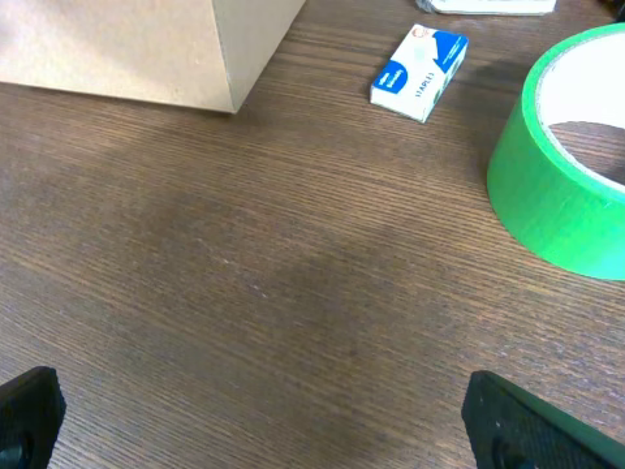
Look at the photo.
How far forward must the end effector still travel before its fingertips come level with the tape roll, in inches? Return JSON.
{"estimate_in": 2.6}

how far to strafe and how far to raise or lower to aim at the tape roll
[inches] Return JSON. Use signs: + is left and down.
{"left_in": -4.7, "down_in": -0.4}

